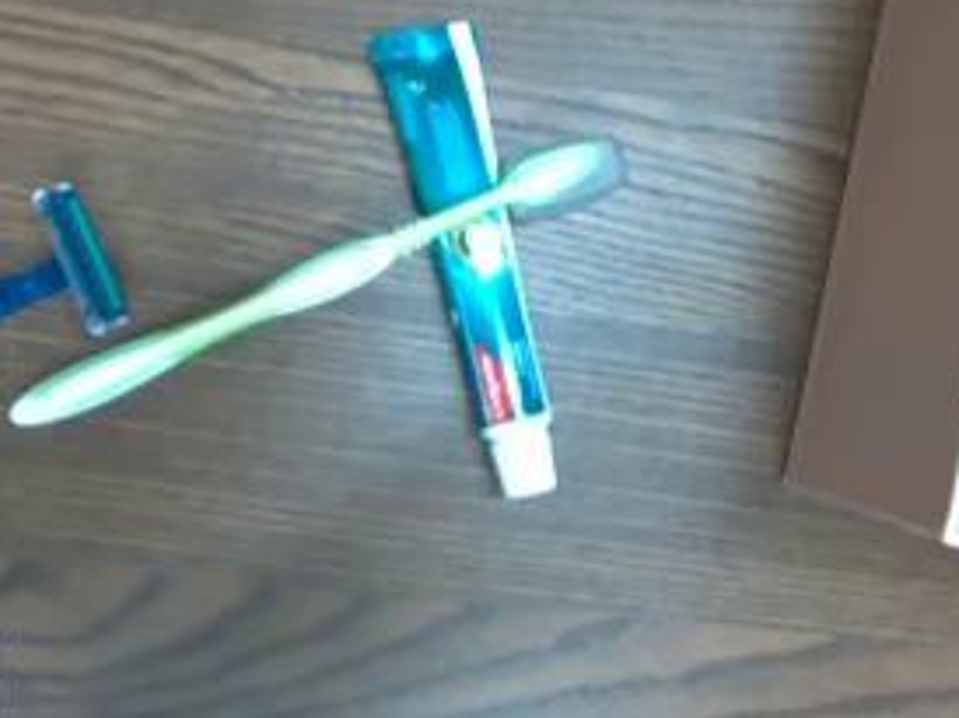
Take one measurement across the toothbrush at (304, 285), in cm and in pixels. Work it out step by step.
Physical size ≈ 19.0 cm
Opposite edges: (12, 409), (618, 153)
Size in pixels = √((618 - 12)² + (409 - 153)²) = 658 px
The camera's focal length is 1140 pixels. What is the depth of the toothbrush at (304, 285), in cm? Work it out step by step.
Distance from the camera = focal length · physical size / size in pixels = 1140 · 19.0 / 658 = 32.9 cm
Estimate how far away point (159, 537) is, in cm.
33.2
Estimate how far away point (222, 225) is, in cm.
34.2
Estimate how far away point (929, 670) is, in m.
0.373
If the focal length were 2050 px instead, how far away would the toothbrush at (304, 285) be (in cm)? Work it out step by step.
Distance from the camera = focal length · physical size / size in pixels = 2050 · 19.0 / 658 = 59.2 cm
